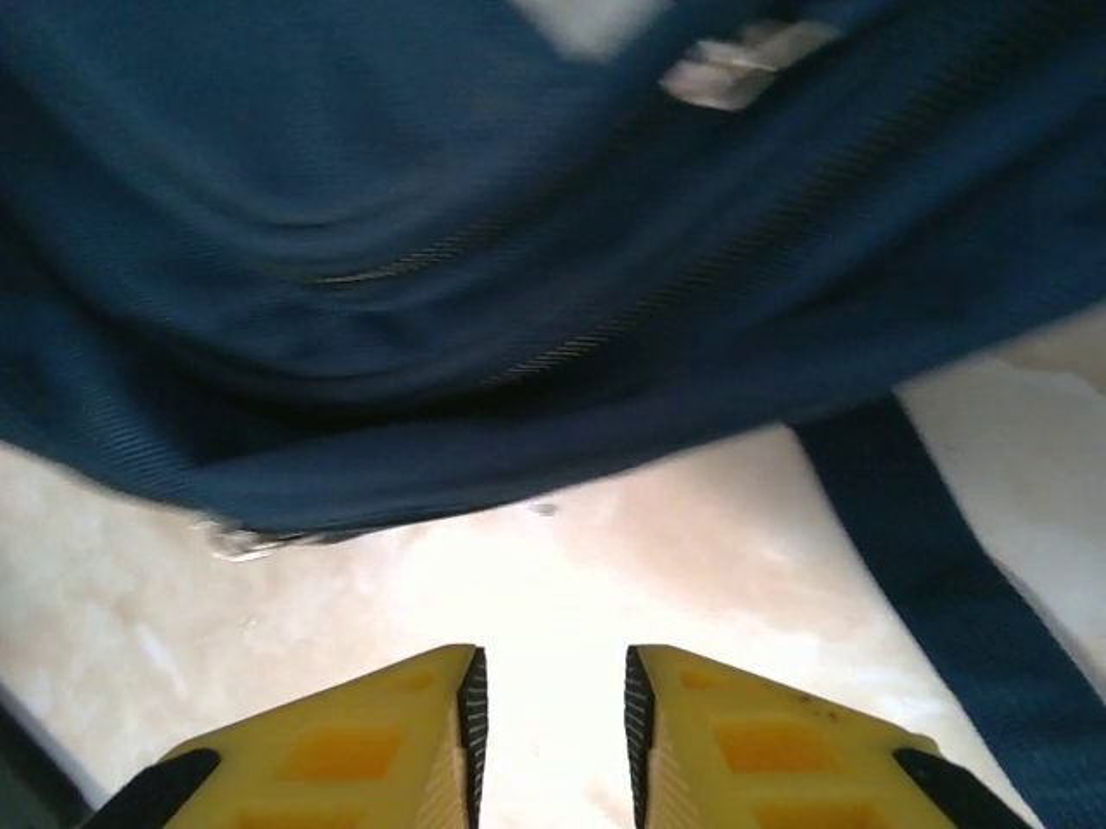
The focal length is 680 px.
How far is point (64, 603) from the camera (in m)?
0.236
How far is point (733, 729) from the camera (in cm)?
6.9
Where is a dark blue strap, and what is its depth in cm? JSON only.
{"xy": [934, 553], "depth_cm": 15.0}
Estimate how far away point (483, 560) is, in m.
0.186
